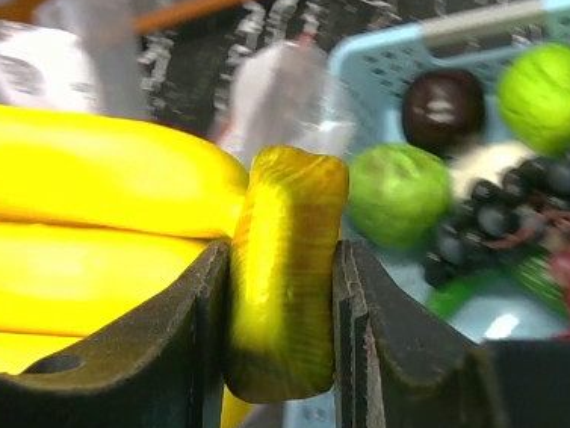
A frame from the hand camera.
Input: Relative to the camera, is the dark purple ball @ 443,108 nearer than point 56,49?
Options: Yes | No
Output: No
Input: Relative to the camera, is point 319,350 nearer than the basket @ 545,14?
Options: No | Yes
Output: Yes
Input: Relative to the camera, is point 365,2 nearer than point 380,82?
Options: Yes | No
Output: No
